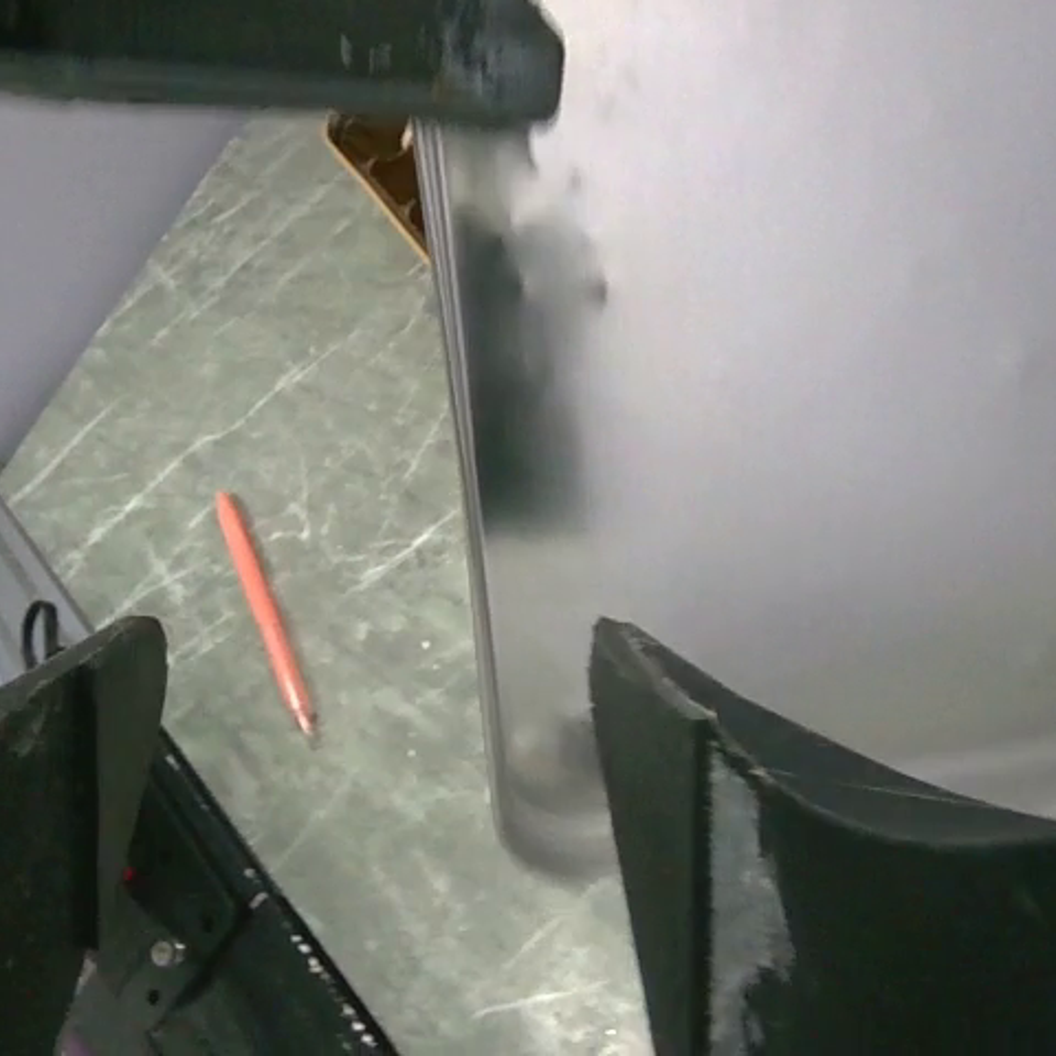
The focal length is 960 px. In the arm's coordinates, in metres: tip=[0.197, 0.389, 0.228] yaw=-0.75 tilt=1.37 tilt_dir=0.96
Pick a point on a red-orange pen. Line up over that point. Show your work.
Red-orange pen: at (236, 537)
Spot straight below the gripper: (766, 824)
Offset right in the image: about -0.228 m
Offset up in the image: about 0.154 m
Image right, in the arm's axes = (cos(yaw), sin(yaw)) = (cos(-0.75), sin(-0.75)) = (0.732, -0.682)
Image up, in the arm's axes = (-sin(yaw), cos(yaw)) = (0.682, 0.732)
Move = offset right * image right + offset up * image up = -0.228 * (0.732, -0.682) + 0.154 * (0.682, 0.732) = (-0.062, 0.268) m
Target = tip + move = (0.197, 0.389) + (-0.062, 0.268) = (0.135, 0.657) m
Length of the move = sqrt((-0.062)^2 + 0.268^2) = 0.275 m
Lined up to begin with (within 0.02 m)? 0.275 >= 0.02, so no
